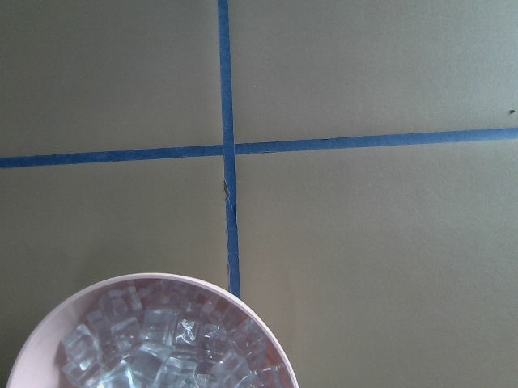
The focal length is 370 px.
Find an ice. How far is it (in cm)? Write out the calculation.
Location: (161, 347)
Edges: (134, 352), (160, 367)
Size in the image = sqrt((160 - 134)^2 + (367 - 352)^2) = 30 px
Actual size: about 2.3 cm
Depth = focal length * actual size / size in the image = 370 * 2.3 / 30 = 28.4 cm
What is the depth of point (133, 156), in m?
0.354
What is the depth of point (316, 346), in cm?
34.0
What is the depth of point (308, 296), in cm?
34.3
